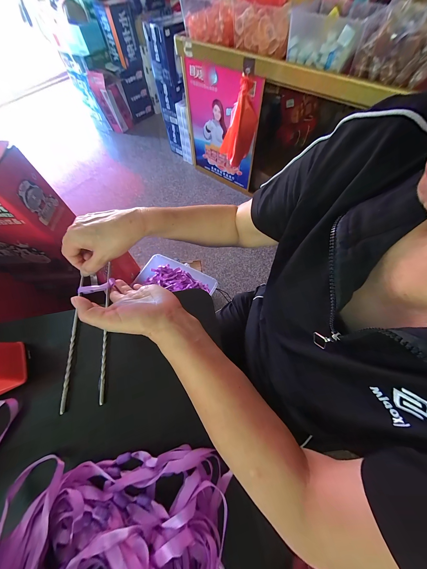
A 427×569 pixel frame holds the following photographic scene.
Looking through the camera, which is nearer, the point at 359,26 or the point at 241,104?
the point at 359,26

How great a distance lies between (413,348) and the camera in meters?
0.122

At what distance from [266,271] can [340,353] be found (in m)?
1.066

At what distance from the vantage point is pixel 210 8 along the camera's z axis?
107.3cm

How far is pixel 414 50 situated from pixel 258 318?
3.921ft

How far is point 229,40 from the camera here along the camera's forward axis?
1077 millimetres

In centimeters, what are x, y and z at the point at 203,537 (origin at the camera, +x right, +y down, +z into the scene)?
(-0.9, 24.3, 18.3)

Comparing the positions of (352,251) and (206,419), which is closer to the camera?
(352,251)

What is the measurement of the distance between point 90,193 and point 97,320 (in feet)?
5.921

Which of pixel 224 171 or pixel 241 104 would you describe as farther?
pixel 224 171

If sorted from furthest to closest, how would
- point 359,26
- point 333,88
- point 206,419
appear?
point 333,88 > point 359,26 > point 206,419

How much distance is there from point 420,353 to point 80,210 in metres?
1.852

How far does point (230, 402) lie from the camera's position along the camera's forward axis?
191 millimetres

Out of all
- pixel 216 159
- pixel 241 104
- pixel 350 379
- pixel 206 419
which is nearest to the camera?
pixel 350 379

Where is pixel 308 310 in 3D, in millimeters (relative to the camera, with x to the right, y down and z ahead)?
(120, 33, 242)

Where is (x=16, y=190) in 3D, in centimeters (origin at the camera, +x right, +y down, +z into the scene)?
(-34.5, -16.5, 33.3)

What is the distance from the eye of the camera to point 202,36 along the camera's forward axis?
1102 mm

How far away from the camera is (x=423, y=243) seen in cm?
13.5

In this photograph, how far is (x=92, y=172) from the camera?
73.50 inches

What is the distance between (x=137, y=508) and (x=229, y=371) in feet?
0.563

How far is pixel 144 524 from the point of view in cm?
19.3

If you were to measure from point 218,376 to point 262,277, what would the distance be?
3.450 ft

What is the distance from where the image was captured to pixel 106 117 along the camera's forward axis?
81.74 inches
